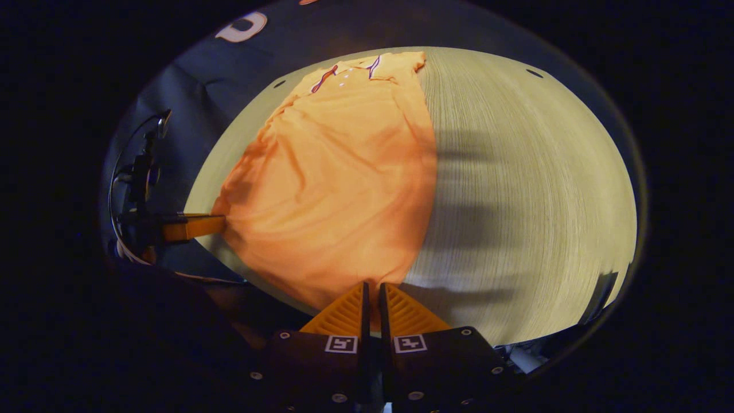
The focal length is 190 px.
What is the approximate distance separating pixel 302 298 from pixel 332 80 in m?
0.425

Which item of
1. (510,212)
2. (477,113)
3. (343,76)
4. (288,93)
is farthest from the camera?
(288,93)

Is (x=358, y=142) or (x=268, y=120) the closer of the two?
(x=358, y=142)

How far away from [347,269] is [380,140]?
14.9cm

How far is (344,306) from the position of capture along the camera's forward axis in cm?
10.3

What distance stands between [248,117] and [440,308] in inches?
24.97

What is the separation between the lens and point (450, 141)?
0.160 m

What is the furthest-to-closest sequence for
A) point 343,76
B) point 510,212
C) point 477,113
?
point 343,76 → point 477,113 → point 510,212

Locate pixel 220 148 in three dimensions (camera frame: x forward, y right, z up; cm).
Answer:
(38.1, -43.7, 21.3)

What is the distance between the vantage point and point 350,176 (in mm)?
172

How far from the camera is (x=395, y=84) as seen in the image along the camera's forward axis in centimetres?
21.6

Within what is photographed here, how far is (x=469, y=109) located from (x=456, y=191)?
0.446 ft

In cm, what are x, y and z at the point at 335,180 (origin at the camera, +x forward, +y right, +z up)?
(17.6, -3.2, 3.5)

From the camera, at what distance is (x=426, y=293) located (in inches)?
4.88

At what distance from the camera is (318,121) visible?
0.230 metres

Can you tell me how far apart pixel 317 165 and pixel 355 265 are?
0.127m

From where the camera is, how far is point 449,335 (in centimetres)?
5.8

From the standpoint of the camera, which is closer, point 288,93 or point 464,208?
point 464,208

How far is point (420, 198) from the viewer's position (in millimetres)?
149

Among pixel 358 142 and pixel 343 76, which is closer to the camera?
pixel 358 142

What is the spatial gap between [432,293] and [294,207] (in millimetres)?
158

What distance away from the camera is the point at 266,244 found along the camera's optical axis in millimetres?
176

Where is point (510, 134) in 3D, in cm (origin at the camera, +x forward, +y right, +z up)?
(14.0, 15.9, 9.8)
